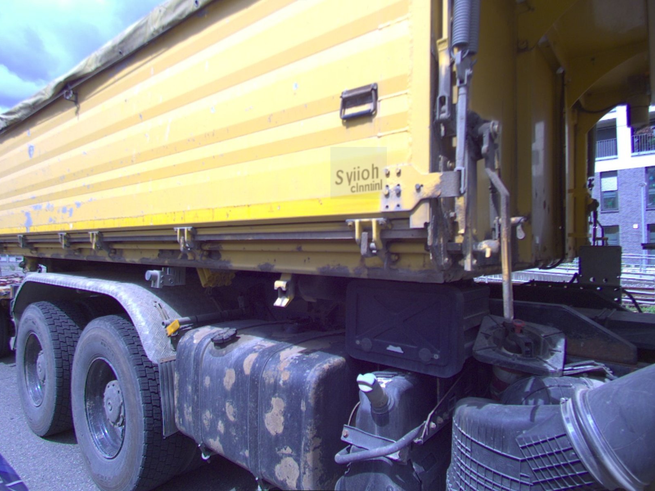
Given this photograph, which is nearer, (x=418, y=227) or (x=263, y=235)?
(x=418, y=227)

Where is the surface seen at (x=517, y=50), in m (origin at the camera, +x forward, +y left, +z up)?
(1.27, -0.57, 0.58)

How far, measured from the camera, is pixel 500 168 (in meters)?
1.32

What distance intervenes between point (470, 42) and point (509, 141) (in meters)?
0.38

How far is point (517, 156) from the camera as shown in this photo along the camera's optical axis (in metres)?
1.19

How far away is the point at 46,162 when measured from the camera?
111 inches

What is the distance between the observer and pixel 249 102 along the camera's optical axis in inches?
56.3

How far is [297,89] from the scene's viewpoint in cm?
136

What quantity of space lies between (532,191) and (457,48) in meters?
0.47

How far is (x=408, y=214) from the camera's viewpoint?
1.19 meters

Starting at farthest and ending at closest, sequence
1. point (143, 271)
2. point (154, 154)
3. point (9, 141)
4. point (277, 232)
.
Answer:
point (9, 141) → point (143, 271) → point (154, 154) → point (277, 232)

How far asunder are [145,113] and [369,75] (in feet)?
3.42

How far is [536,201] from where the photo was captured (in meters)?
1.25

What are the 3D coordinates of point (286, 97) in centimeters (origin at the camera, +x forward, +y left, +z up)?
(144, 15, 51)

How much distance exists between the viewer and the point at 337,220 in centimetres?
141

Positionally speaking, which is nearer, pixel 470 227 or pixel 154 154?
pixel 470 227

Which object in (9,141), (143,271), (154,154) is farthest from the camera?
(9,141)

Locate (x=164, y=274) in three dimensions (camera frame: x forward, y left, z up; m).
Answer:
(2.69, 1.10, -0.19)

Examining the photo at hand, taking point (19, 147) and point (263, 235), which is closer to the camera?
point (263, 235)

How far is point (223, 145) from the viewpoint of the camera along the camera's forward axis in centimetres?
191

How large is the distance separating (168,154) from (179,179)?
450mm

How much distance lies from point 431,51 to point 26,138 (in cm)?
330

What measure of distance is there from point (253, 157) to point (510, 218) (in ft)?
3.71
